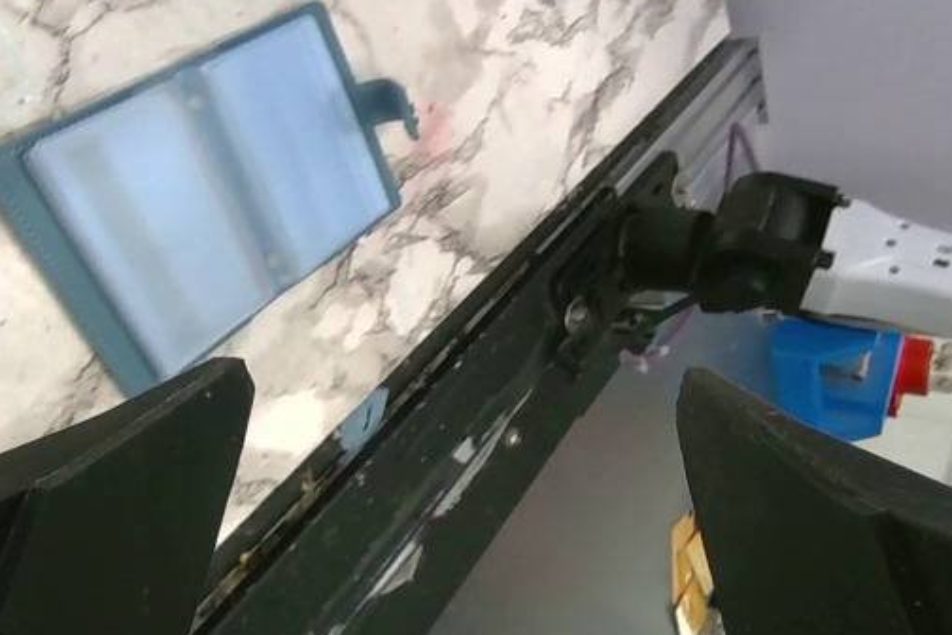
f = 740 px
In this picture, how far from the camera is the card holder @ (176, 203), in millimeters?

282 millimeters.

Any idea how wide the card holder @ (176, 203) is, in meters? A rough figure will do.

0.10 meters.

